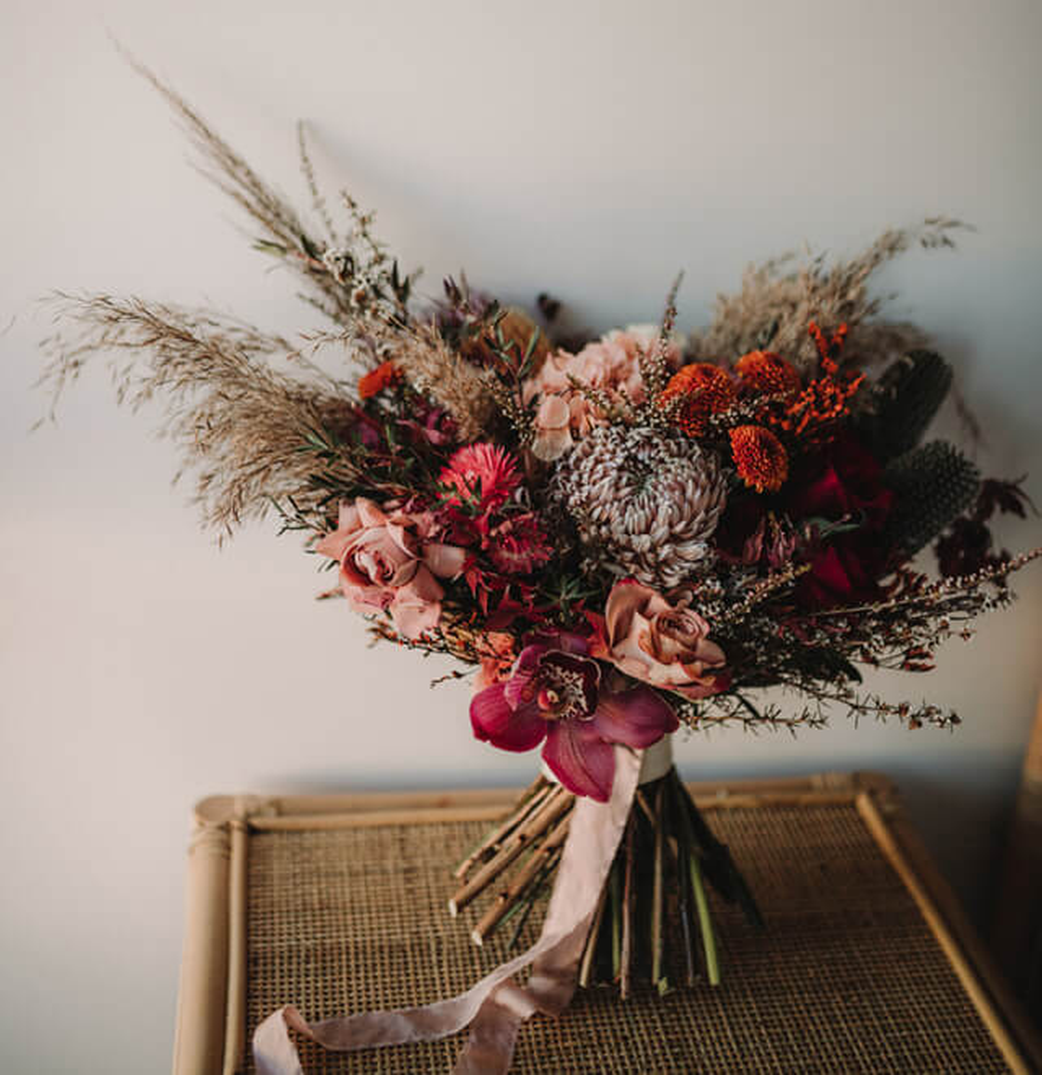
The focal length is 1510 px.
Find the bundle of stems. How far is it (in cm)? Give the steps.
Location: (632, 893)
Opposite edges: (466, 857), (759, 916)
Span in pixels = sqrt((759 - 466)^2 + (916 - 857)^2) = 299 px
Physical span: about 15.9 cm
Distance = focal length * physical span / span in pixels = 1510 * 15.9 / 299 = 80.3 cm
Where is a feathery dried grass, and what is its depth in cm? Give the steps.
Location: (214, 403)
Opposite edges: (57, 298), (347, 484)
Span in pixels = sqrt((347 - 57)^2 + (484 - 298)^2) = 345 px
Physical span: about 16.3 cm
Distance = focal length * physical span / span in pixels = 1510 * 16.3 / 345 = 71.3 cm
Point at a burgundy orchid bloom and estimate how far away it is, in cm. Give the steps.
Location: (569, 714)
Opposite edges: (479, 691), (658, 740)
Span in pixels = sqrt((658 - 479)^2 + (740 - 691)^2) = 186 px
Physical span: about 8.6 cm
Distance = focal length * physical span / span in pixels = 1510 * 8.6 / 186 = 69.8 cm
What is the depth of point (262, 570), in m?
0.899
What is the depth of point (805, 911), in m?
0.865
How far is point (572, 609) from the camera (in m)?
0.699
